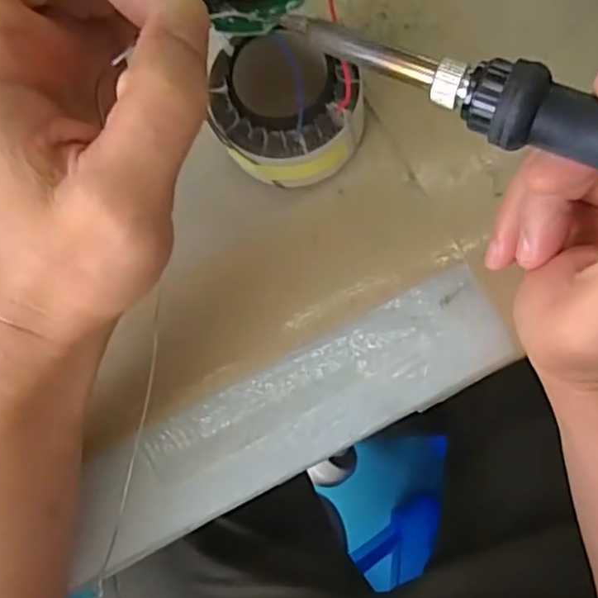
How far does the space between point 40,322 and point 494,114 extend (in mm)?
152

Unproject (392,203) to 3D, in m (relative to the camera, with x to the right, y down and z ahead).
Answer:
(0.044, -0.043, 0.295)

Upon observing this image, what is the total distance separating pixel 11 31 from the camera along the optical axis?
176 millimetres

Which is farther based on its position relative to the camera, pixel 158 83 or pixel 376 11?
pixel 376 11

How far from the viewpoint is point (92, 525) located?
27.3cm

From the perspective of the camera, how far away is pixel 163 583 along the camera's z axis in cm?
38.8

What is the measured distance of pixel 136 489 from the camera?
283mm

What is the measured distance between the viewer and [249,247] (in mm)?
304

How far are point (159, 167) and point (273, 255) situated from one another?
129mm

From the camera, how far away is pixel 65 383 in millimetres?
224

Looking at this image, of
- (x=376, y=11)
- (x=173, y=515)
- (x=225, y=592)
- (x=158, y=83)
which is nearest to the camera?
(x=158, y=83)

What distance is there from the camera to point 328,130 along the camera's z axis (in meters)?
0.28

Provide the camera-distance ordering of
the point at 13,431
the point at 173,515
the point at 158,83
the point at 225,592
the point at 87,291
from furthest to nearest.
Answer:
the point at 225,592, the point at 173,515, the point at 13,431, the point at 87,291, the point at 158,83

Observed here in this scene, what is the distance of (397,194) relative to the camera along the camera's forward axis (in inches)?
11.63

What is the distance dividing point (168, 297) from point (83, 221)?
0.407 ft

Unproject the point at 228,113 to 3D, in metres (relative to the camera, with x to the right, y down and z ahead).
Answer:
(-0.029, -0.077, 0.284)

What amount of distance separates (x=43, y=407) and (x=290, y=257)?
12.9 cm

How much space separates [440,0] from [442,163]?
0.08 m

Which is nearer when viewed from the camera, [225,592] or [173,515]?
[173,515]

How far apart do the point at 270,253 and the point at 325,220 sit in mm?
30

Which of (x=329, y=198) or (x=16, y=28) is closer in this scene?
(x=16, y=28)

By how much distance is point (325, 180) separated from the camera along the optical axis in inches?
11.83

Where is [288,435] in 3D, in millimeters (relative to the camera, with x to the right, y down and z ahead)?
(-4, 63, 280)
